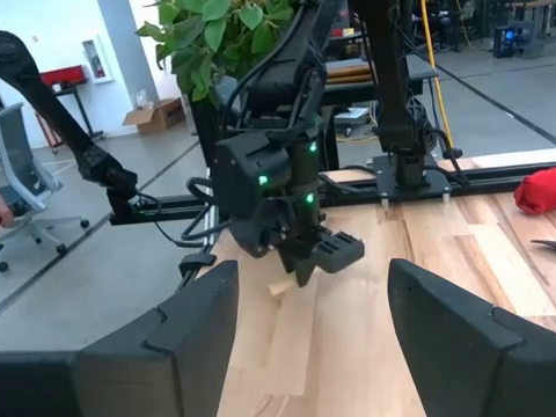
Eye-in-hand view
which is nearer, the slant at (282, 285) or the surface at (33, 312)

the slant at (282, 285)

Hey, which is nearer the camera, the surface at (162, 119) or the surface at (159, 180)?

the surface at (159, 180)

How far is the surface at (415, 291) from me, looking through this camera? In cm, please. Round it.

approx. 9 centimetres

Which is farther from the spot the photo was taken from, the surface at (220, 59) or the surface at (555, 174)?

the surface at (555, 174)

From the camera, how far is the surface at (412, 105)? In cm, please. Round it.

approx. 62 centimetres

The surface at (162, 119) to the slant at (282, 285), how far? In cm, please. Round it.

approx. 543 centimetres

